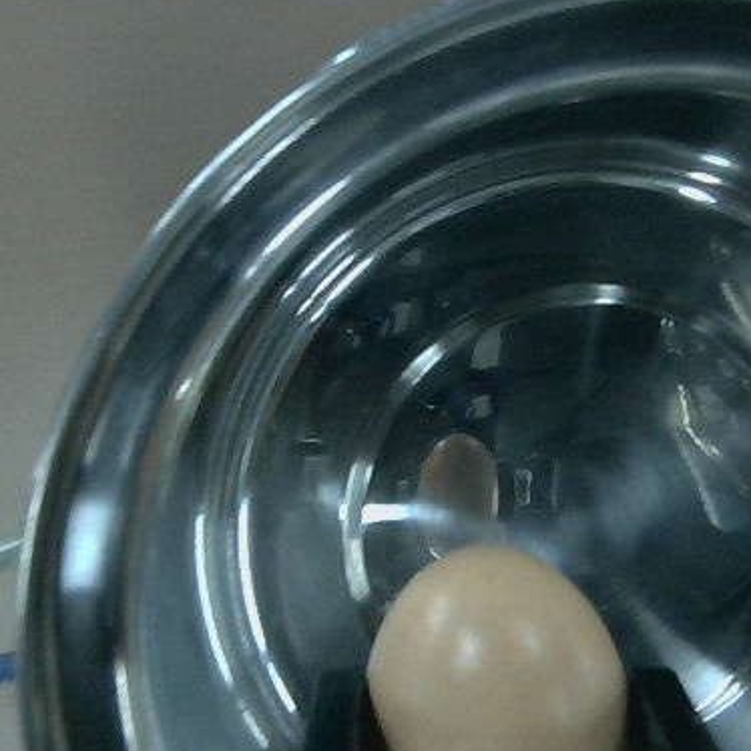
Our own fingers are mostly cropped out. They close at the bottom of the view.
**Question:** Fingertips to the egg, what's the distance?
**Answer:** 2.3cm

